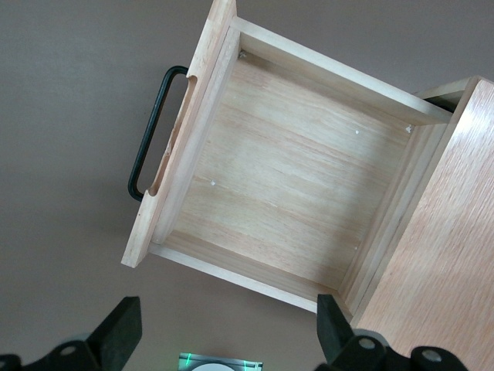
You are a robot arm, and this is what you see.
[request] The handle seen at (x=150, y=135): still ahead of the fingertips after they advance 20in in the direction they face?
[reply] No
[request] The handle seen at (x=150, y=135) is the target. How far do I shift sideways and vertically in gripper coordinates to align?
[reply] Left by 108mm and up by 84mm
